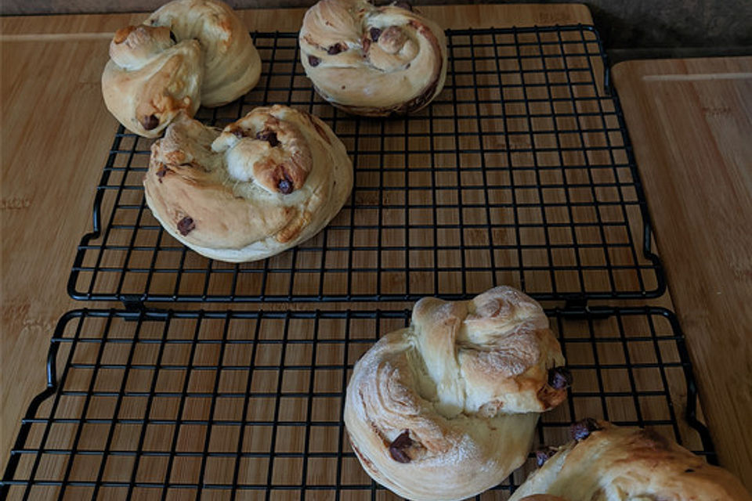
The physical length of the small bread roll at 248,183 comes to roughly 0.13 m.
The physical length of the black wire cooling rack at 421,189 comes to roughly 0.37 m.
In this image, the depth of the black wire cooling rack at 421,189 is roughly 0.67 m.
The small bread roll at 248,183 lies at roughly 0.61 m from the camera.
